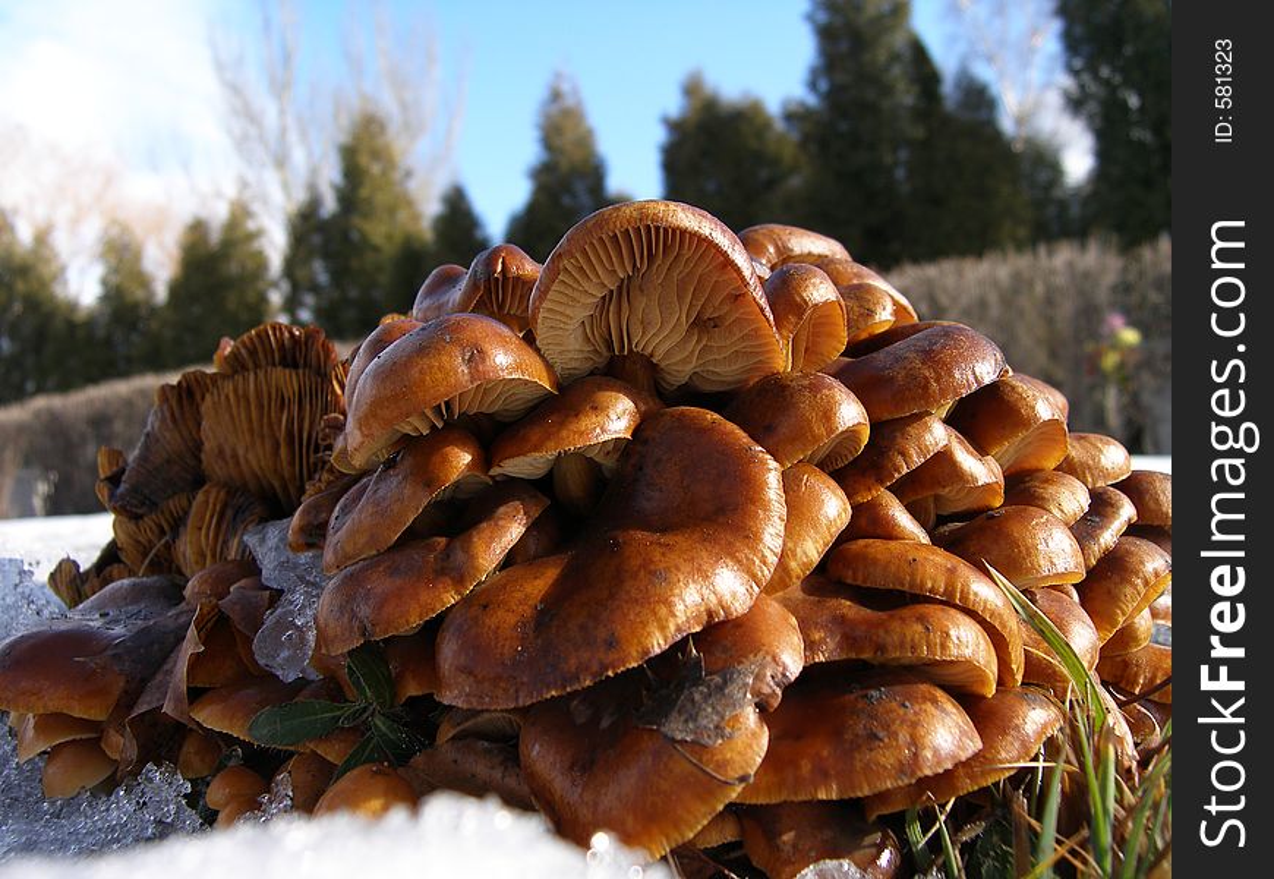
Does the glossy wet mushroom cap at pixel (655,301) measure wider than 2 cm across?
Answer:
yes
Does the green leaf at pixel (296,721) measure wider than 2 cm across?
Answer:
no
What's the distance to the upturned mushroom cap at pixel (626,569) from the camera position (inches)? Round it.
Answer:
It's roughly 7 in from the lens.
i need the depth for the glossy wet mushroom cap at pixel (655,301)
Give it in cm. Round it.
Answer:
That's 19 cm.
